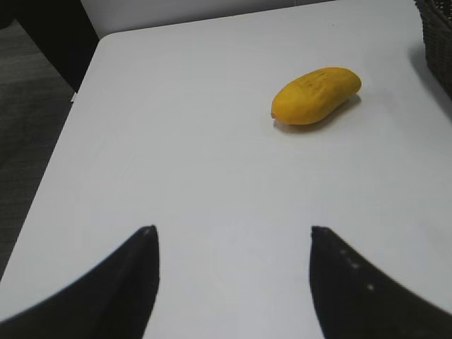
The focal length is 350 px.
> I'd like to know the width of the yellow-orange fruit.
0.060 metres.
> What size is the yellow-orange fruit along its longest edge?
0.115 metres.
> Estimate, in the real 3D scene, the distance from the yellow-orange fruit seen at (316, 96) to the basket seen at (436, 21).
0.154 metres.
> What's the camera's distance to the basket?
0.396 metres.
